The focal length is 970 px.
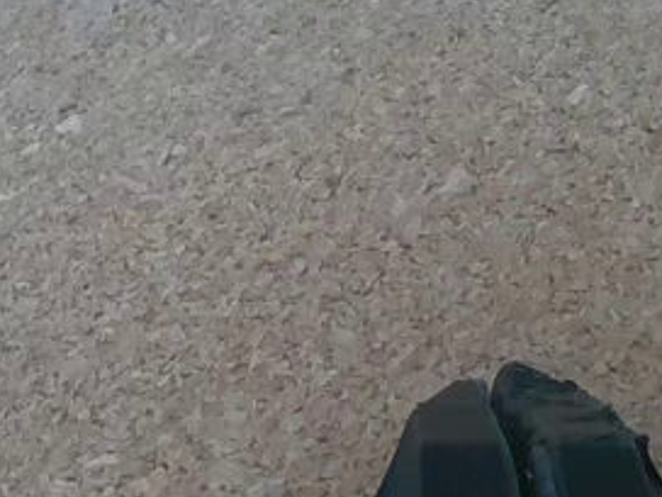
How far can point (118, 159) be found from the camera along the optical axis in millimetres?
146

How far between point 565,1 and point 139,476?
102 mm

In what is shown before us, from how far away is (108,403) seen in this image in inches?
4.55

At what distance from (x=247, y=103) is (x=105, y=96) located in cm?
2.4

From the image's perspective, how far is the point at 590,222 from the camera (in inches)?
4.88

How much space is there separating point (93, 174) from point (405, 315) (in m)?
0.054

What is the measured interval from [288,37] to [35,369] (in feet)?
0.231

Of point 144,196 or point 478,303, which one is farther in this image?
point 144,196

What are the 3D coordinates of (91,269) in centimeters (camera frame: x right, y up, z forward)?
(-3.2, -0.3, 13.1)

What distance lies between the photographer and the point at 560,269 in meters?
0.119

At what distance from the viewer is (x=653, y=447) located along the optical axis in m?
0.100

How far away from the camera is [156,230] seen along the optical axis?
0.135m

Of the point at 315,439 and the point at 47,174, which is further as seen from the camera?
the point at 47,174

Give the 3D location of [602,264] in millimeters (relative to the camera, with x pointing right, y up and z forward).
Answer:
(34, -2, 119)

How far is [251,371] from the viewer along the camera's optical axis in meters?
0.116

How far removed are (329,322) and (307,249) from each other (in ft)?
0.043

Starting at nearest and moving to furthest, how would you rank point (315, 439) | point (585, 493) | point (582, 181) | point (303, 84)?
point (585, 493), point (315, 439), point (582, 181), point (303, 84)

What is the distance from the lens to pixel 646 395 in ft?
0.344

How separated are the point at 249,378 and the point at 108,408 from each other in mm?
17

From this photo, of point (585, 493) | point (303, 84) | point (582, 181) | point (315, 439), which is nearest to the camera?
point (585, 493)

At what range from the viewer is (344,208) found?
5.21 inches

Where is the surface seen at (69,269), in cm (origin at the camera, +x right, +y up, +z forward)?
(-3.5, -0.3, 13.2)

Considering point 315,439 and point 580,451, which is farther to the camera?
point 315,439
